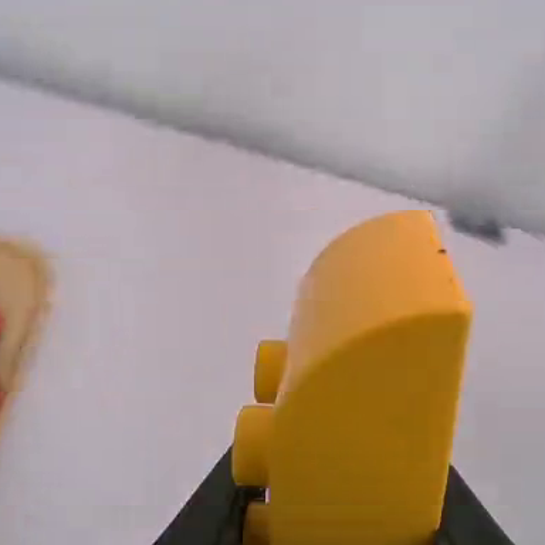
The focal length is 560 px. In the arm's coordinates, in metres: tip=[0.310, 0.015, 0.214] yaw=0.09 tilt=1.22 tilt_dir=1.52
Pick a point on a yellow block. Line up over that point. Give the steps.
Yellow block: at (366, 427)
Going straight down, the gripper lands at: (331, 461)
Gap right in the picture ≈ -0.007 m, ignoring height (the point only appears right of the landing spot because of the viewpoint)
Gap up in the picture ≈ -0.008 m, ignoring height (the point only appears above the landing spot because of the viewpoint)
Picture right, in the arm's axes = (cos(yaw), sin(yaw)) = (cos(0.09), sin(0.09)) = (0.996, 0.090)
Picture up, in the arm's axes = (-sin(yaw), cos(yaw)) = (-0.090, 0.996)
Move = gap right × picture right + gap up × picture up = -0.007 × (0.996, 0.090) + (-0.008) × (-0.090, 0.996) = (-0.006, -0.009) m
Goal = tip + move = (0.310, 0.015) + (-0.006, -0.009) = (0.304, 0.006) m
Length of the move = √((-0.006)² + (-0.009)²) = 0.011 m
Lined up before moving (within 0.02 m)? 0.011 < 0.02, so yes
